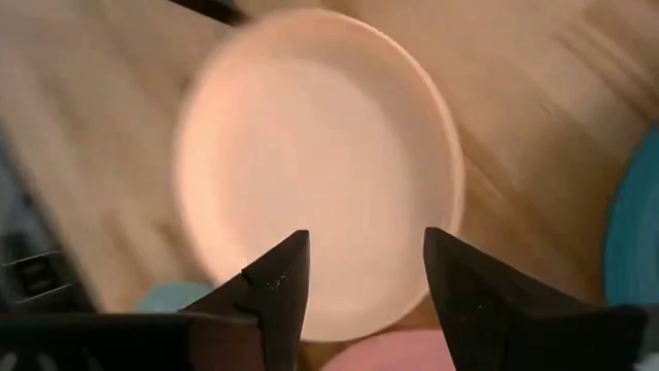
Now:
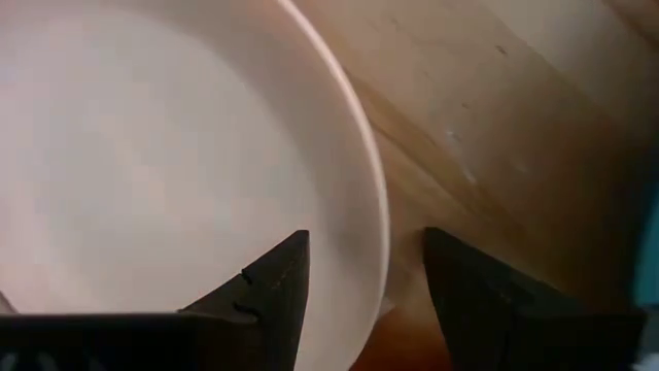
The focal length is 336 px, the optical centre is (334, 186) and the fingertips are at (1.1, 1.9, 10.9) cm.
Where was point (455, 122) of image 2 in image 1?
[513, 148]
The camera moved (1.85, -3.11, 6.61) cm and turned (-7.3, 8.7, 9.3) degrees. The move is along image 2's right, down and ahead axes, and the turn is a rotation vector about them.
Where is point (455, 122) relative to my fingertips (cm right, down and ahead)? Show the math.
In image 1: (513, 148)
Lens distortion: small
Corrected for the turn = (513, 148) rotated by (7.3, -8.7, -9.3) degrees = (445, 84)
Shift in y = 84 − 122 = -38 px
Pixels from centre = 84 − 186 = -102 px
Depth = (focal length × move down − pixels from centre × move ahead) / shift = (336 × (-3.11) − (-102) × 6.61) / (-38) = (-1044.96 − (-674.22)) / (-38) = -370.74 / (-38) = 9.8 cm
Right of the camera = (x − centre x) × depth / focal length = (455 − 334) × 9.8 / 336 = 3.5 cm
Down from the camera = (y − centre y) × depth / focal length = (122 − 186) × 9.8 / 336 = -1.9 cm
From the fingertips = (right, down, depth) − fingertips = (3.5, -1.9, 9.8) − (1.1, 1.9, 10.9) = (2.4, -3.8, -1.1) cm
Between the fingers? no
